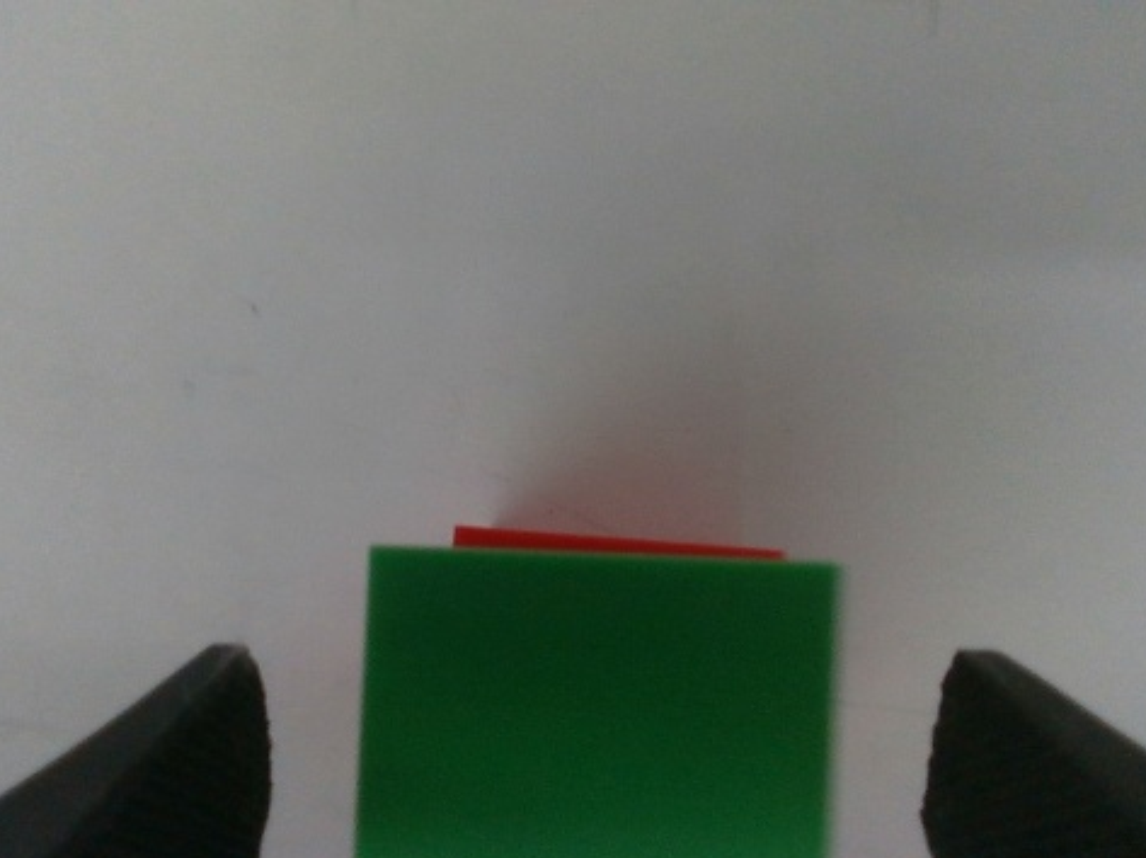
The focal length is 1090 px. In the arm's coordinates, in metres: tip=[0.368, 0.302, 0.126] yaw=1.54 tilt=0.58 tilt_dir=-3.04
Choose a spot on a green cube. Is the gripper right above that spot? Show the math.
Green cube: pixel (597, 704)
Where the gripper would land: (589, 736)
Error right in the picture ≈ 0.002 m
Error up in the picture ≈ 0.003 m
Picture right, in the arm's axes = (cos(yaw), sin(yaw)) = (cos(1.54), sin(1.54)) = (0.031, 1.000)
Picture up, in the arm's axes = (-sin(yaw), cos(yaw)) = (-1.000, 0.031)
Move = error right × picture right + error up × picture up = 0.002 × (0.031, 1.000) + 0.003 × (-1.000, 0.031) = (-0.003, 0.002) m
Goal = tip + move = (0.368, 0.302) + (-0.003, 0.002) = (0.365, 0.304) m
Length of the move = √((-0.003)² + 0.002²) = 0.004 m
Lined up (within 0.02 m)? 0.004 < 0.02, so yes
